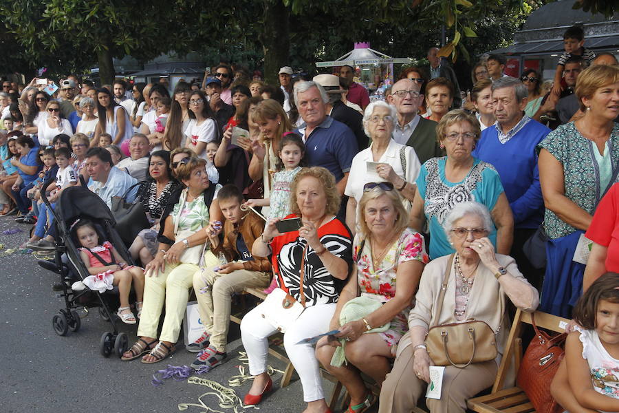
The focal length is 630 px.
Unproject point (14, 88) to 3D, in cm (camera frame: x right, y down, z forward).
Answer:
(-863, -345, 1836)

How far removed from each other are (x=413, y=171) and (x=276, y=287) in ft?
4.14

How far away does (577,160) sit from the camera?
11.0 feet

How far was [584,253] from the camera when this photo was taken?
10.8ft

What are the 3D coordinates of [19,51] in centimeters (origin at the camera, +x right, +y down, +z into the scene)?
(-1029, -550, 2230)

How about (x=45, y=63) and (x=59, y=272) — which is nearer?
(x=59, y=272)

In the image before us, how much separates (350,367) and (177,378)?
1514mm

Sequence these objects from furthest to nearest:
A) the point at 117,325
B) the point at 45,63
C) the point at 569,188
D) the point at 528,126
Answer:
1. the point at 45,63
2. the point at 117,325
3. the point at 528,126
4. the point at 569,188

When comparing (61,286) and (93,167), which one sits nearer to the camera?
(61,286)

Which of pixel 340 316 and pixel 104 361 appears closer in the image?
pixel 340 316

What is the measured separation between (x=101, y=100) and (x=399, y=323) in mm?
7042

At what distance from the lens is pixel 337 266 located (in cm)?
387

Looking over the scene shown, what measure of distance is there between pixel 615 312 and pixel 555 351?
1.63ft

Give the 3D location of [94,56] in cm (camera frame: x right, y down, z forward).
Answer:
(-741, -518, 2166)

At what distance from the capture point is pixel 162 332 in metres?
5.00

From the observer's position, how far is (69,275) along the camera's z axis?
5512 millimetres

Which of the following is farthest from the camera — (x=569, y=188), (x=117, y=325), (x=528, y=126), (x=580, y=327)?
(x=117, y=325)

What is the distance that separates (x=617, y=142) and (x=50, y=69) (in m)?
23.1

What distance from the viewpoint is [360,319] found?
11.8 ft

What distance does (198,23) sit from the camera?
1016 centimetres

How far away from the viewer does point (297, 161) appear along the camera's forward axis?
4.89 meters

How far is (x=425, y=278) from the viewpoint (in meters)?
3.48

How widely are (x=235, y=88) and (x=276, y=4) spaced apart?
1672 millimetres
